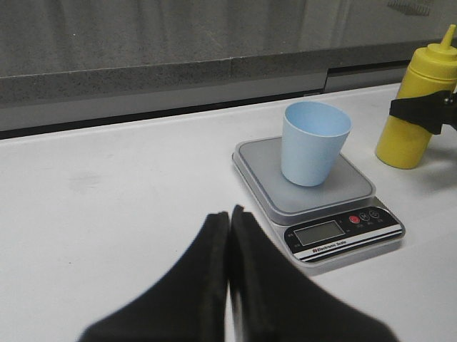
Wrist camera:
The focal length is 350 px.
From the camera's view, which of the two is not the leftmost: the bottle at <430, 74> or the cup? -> the bottle
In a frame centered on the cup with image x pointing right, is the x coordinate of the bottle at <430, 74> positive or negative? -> positive
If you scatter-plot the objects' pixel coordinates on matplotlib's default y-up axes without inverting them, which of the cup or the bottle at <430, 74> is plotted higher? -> the cup
